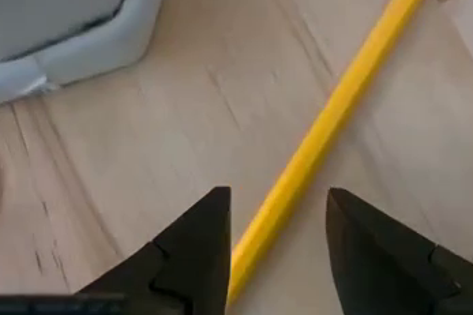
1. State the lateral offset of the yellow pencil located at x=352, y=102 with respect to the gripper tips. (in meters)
0.022 m to the right
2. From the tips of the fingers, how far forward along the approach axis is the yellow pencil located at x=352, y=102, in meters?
0.031 m
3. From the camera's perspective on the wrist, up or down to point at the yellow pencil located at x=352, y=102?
up
